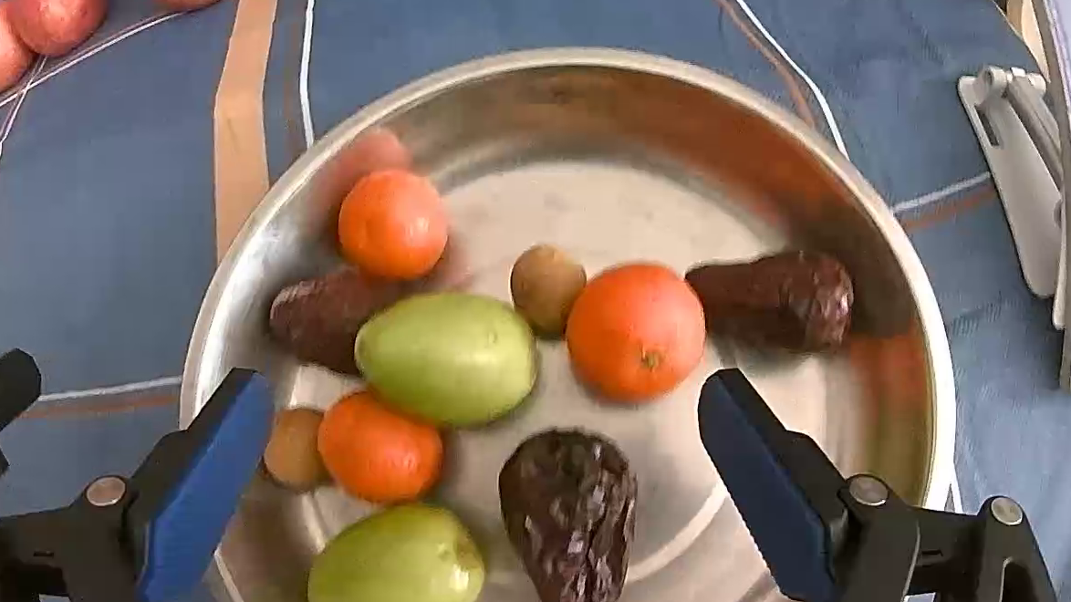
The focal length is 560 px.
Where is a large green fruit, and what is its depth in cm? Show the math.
Pixel: (446, 357)
Edges: (356, 359), (535, 359)
Apparent span = 535 - 356 = 179 px
Actual span ≈ 4.7 cm
Depth = focal length · actual span / apparent span = 560 · 4.7 / 179 = 14.7 cm
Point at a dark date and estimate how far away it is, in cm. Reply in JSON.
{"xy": [567, 488], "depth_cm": 12.6}
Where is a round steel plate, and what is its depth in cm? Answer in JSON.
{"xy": [608, 155], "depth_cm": 19.4}
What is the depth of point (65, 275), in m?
0.217
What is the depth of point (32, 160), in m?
0.257
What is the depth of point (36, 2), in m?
0.262
